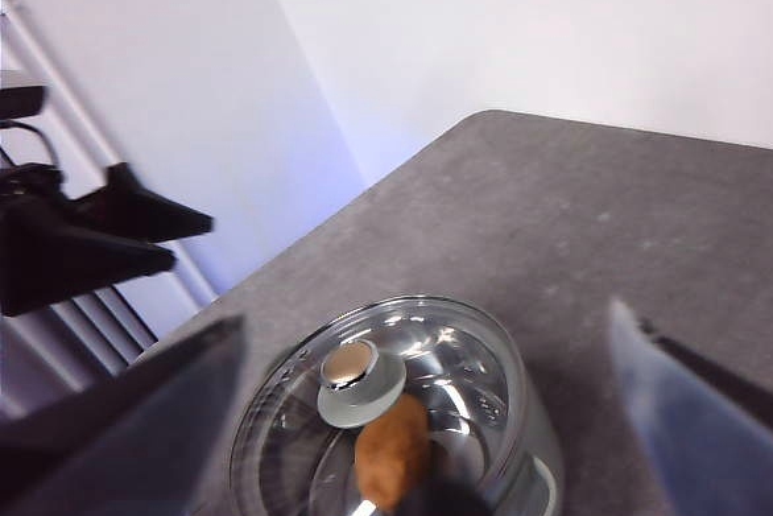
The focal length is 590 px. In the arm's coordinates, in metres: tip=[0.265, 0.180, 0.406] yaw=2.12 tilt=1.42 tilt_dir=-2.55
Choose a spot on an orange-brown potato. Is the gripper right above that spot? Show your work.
Orange-brown potato: at (393, 451)
Where the gripper would land: below the image
Gap right in the image: about -0.103 m
Gap up in the image: about 0.203 m
Image right, in the arm's axes = (cos(yaw), sin(yaw)) = (cos(2.12), sin(2.12)) = (-0.522, 0.853)
Image up, in the arm's axes = (-sin(yaw), cos(yaw)) = (-0.853, -0.522)
Move = gap right * image right + gap up * image up = -0.103 * (-0.522, 0.853) + 0.203 * (-0.853, -0.522) = (-0.119, -0.194) m
Goal = tip + move = (0.265, 0.180) + (-0.119, -0.194) = (0.146, -0.014) m
Length of the move = sqrt((-0.119)^2 + (-0.194)^2) = 0.228 m
Lined up (within 0.02 m)? 0.228 >= 0.02, so no
